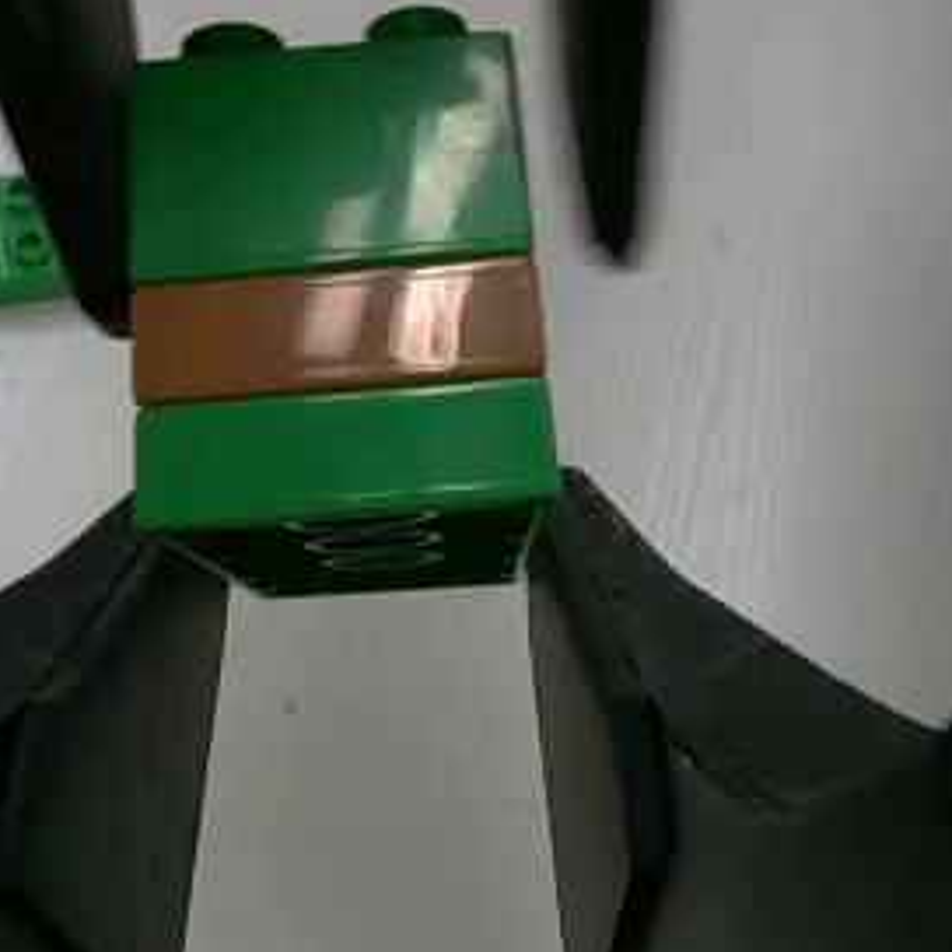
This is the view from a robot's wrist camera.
Q: To decrease the gap between the green brick at (351, 155) and the sorted green lego at (1, 260) by moving only the green brick at (351, 155), do I sweep it left or right in the image?
A: Left.
Q: Where would you grab the sorted green lego at (1, 260), its left or right side, to pull it in toward the middle of the image?
A: Right.
